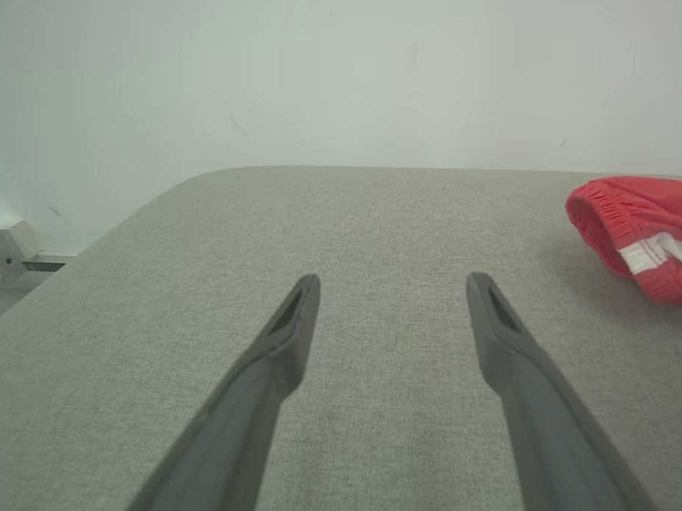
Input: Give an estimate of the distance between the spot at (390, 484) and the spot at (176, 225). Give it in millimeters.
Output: Approximately 340 mm.
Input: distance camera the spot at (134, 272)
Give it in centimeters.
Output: Looks like 34.0 cm.
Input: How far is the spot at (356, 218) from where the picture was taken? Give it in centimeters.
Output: About 36.8 cm.
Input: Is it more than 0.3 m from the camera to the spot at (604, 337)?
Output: No.
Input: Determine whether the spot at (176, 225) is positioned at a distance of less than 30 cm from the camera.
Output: No.
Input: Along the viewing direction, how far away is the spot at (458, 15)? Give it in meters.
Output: Roughly 0.561 m from the viewpoint.
